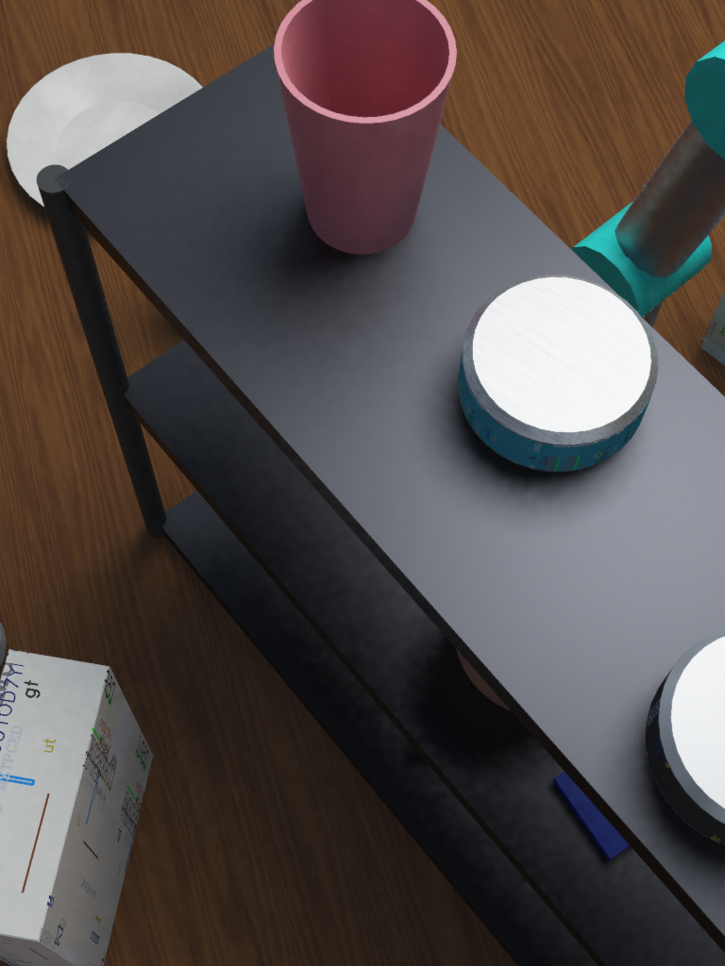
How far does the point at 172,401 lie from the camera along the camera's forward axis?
2.869 feet

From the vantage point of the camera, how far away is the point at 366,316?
0.66m

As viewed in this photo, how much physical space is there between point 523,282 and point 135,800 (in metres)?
0.51

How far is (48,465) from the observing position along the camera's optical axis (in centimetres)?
110.3

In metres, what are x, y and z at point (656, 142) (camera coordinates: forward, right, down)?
(1.243, 0.258, -0.298)

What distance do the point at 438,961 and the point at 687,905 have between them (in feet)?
1.41

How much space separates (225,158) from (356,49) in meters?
0.10

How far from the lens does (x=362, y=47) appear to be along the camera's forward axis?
62.8cm

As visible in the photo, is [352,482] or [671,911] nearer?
[352,482]

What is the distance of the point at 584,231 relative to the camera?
1.20 meters

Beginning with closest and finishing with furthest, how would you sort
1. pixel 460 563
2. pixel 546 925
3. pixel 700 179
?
pixel 460 563 < pixel 700 179 < pixel 546 925

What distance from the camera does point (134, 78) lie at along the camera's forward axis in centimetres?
124.9

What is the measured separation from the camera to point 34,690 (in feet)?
2.66

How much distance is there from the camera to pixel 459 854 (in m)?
0.97

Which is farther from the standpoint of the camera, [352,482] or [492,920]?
[492,920]

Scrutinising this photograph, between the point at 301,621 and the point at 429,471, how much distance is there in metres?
0.43

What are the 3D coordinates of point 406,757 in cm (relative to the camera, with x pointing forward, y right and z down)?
(99.4, 3.1, 19.3)
